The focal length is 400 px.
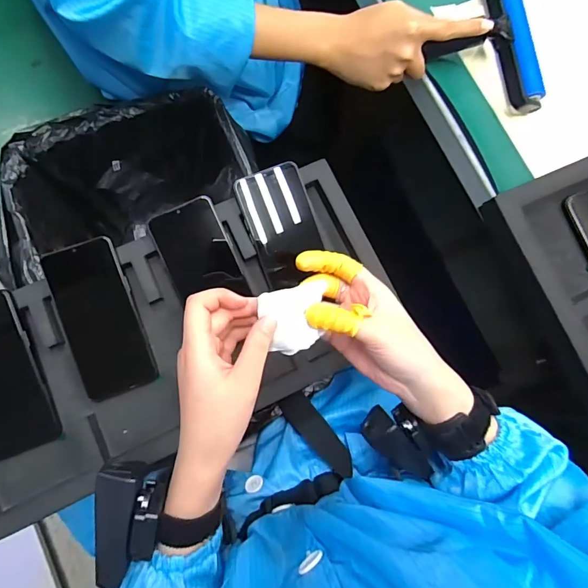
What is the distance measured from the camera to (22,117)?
565 mm

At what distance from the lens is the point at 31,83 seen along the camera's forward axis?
56.9 cm

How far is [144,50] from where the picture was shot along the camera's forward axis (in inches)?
14.33

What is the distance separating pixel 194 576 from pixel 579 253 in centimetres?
44.5

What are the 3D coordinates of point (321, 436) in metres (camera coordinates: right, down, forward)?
(0.028, 0.154, 0.456)

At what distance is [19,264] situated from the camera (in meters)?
0.46

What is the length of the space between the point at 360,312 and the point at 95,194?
20.44 inches

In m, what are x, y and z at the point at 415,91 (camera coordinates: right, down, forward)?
(0.142, -0.239, 0.459)

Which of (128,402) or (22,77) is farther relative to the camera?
(22,77)

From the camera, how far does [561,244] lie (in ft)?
1.37

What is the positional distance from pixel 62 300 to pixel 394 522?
364mm

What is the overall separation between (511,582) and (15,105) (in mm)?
784

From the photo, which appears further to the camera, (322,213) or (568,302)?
(322,213)

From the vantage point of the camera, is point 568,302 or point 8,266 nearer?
point 568,302

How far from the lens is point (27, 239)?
467mm

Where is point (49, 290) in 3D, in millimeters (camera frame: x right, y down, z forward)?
(-263, -5, 406)

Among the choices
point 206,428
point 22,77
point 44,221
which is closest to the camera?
point 206,428

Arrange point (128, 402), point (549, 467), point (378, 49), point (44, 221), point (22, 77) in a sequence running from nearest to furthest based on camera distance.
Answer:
point (549, 467), point (378, 49), point (128, 402), point (44, 221), point (22, 77)

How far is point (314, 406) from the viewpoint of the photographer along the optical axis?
0.49m

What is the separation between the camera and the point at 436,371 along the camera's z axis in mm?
337

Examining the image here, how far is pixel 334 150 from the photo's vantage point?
942 millimetres

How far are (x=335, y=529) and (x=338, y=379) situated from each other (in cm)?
20.0

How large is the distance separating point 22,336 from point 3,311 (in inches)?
1.24
